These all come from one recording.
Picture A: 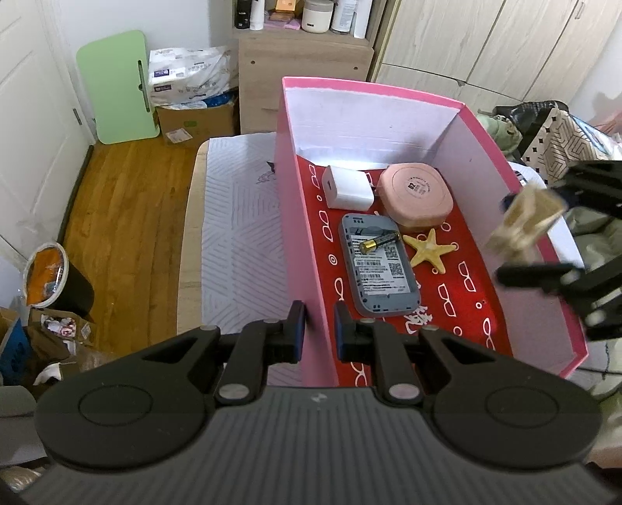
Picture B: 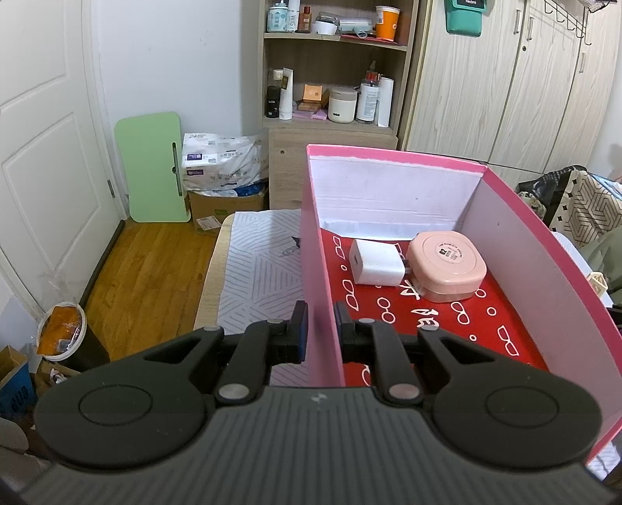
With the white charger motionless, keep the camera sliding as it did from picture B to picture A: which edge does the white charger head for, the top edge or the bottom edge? the top edge
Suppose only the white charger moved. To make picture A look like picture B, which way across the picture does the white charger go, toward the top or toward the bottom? toward the bottom
